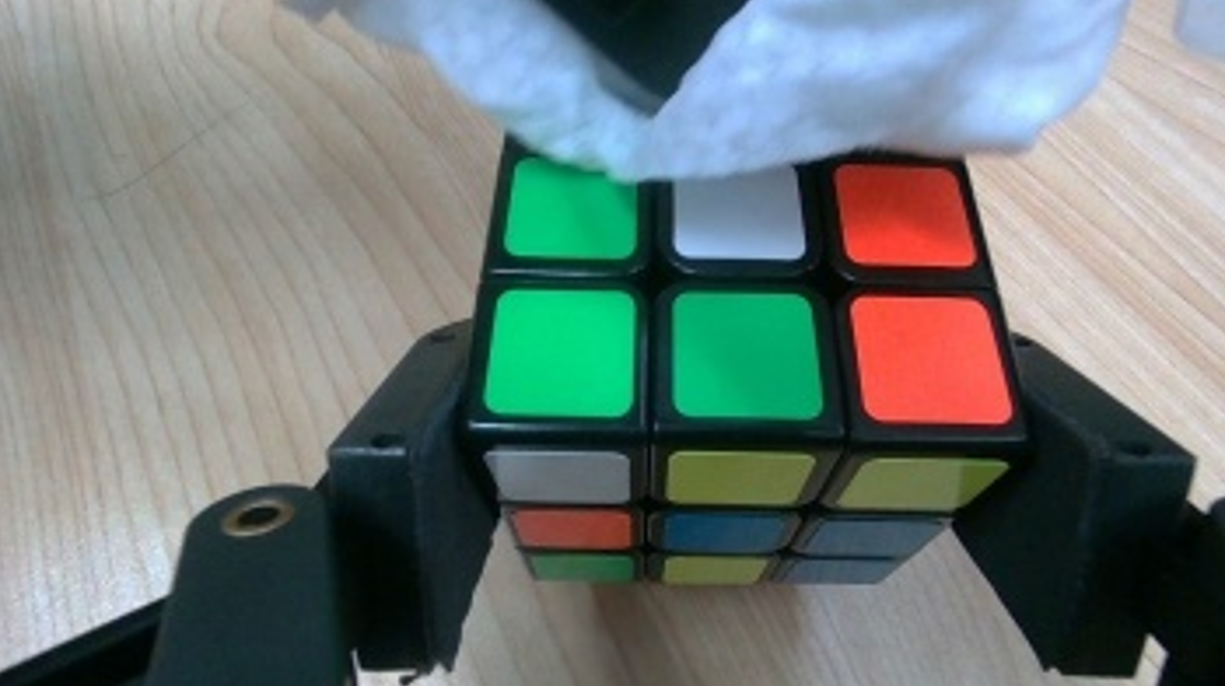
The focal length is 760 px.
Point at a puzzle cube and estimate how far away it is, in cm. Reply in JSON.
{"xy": [743, 421], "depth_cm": 6.6}
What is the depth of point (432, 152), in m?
0.197
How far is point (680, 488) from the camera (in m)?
0.075
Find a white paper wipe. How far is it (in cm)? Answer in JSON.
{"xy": [929, 43], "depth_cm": 5.8}
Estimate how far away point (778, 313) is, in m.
0.071
